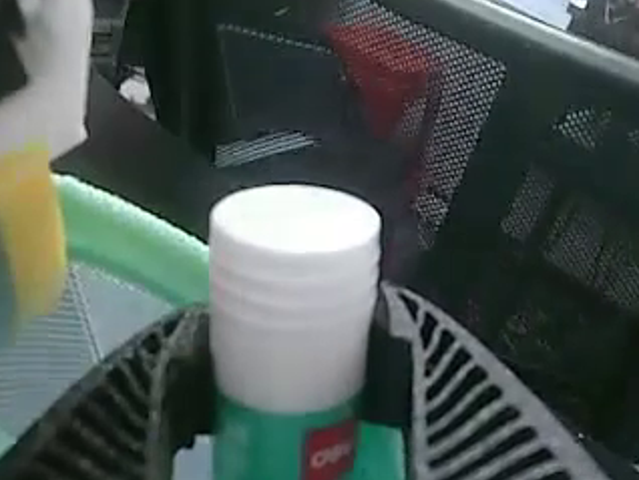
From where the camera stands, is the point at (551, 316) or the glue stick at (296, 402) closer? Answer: the glue stick at (296, 402)
